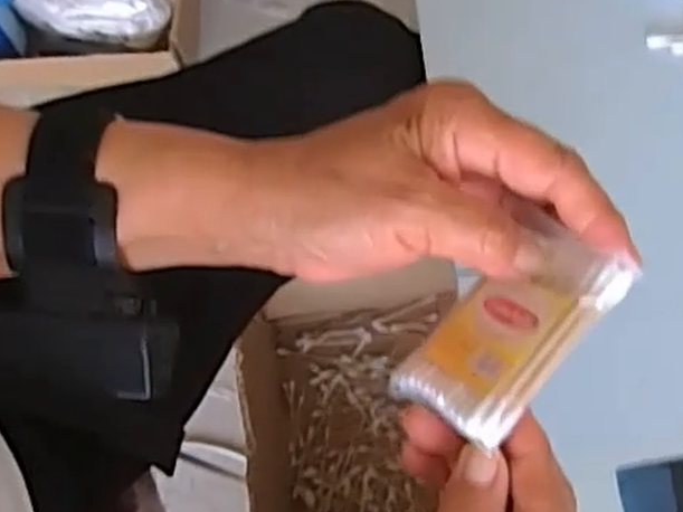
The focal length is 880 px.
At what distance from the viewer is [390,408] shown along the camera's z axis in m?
0.883

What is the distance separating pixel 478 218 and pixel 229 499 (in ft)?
2.272

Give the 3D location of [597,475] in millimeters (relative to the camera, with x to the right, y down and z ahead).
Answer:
(127, 109, 417)

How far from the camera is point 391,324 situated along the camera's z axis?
0.911m

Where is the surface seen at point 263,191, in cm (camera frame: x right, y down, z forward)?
(-2.5, -2.1, 29.8)

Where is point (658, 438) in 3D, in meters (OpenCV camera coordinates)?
(0.160, 0.092, 0.421)

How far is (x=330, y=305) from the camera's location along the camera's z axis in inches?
34.52

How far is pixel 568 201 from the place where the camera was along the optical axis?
0.937 ft

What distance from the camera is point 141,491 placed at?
48.1cm

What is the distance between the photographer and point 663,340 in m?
0.448

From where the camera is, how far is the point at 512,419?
11.07 inches

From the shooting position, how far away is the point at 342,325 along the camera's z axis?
921mm

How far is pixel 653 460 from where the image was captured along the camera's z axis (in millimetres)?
417
